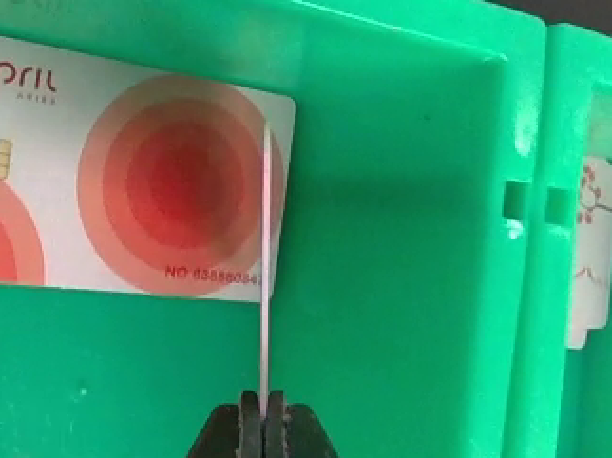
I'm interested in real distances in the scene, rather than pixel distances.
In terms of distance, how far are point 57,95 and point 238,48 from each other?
4.6 centimetres

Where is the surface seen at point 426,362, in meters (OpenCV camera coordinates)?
(0.023, 0.025, 0.148)

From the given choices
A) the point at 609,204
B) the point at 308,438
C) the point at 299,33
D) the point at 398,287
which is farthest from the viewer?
the point at 609,204

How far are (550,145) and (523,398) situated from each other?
0.05 meters

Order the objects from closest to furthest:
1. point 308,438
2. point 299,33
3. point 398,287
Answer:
point 308,438, point 299,33, point 398,287

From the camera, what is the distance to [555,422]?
145mm

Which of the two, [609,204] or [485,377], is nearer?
[485,377]

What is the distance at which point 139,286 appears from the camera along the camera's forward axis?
7.04 inches

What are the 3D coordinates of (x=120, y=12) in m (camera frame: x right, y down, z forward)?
(-0.034, -0.040, 0.134)

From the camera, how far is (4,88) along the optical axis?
0.16 meters

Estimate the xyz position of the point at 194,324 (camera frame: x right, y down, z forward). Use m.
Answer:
(-0.029, 0.024, 0.192)

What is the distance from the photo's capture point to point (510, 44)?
0.452 feet

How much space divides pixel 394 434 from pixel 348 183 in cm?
5.9

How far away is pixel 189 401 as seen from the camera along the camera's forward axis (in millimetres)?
193

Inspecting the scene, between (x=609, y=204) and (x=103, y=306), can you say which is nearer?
(x=103, y=306)

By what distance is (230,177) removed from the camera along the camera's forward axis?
0.616 ft

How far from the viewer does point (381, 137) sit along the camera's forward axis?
0.559 ft

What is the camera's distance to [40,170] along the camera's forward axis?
0.17 m

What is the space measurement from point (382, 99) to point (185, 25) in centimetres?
5.3

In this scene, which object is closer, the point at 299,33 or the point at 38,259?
the point at 299,33

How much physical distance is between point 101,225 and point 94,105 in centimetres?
2.8

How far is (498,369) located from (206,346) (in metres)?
0.08

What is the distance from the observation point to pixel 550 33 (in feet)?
0.47
